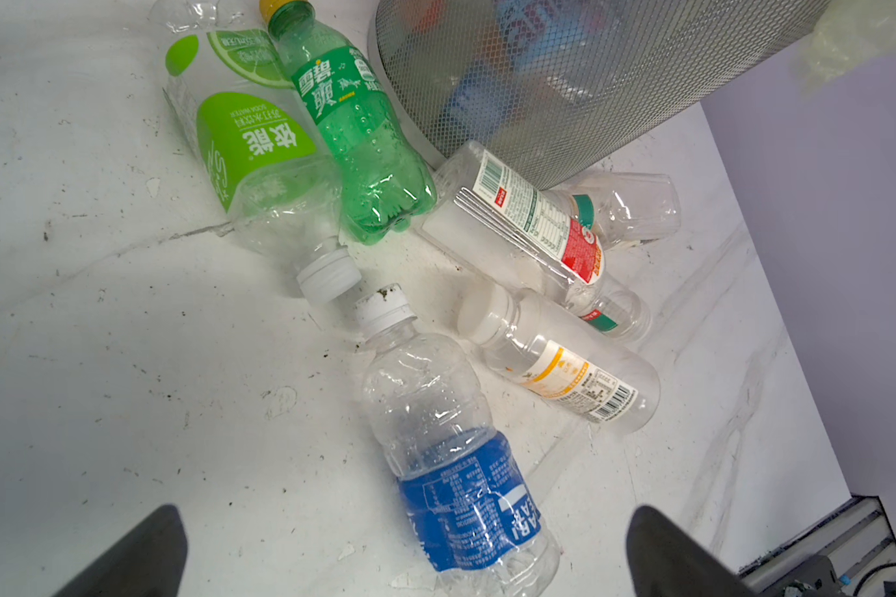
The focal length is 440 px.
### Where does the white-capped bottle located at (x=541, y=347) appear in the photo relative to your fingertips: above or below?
above

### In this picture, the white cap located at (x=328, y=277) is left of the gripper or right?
left

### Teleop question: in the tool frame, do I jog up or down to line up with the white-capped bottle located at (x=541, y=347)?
down

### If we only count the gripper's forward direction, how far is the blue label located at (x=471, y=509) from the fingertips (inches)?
3.2 in

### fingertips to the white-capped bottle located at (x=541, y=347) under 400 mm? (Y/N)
Y

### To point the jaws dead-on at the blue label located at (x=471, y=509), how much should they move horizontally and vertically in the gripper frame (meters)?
right: 0.031 m, down: 0.096 m

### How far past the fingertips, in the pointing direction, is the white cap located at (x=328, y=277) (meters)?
0.147 m

